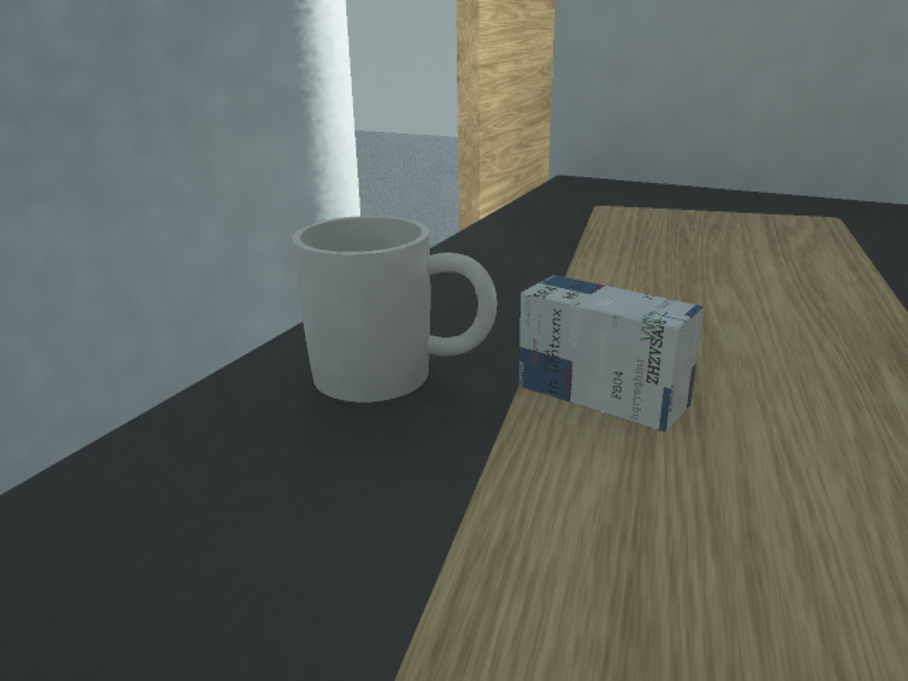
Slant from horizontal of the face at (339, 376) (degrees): 86
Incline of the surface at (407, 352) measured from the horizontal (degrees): 87
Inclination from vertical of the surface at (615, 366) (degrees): 0
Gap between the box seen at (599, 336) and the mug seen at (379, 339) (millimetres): 14
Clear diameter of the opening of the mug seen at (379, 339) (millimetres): 63
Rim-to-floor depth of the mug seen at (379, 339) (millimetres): 79
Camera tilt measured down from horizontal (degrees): 24
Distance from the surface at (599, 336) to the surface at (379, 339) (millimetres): 109
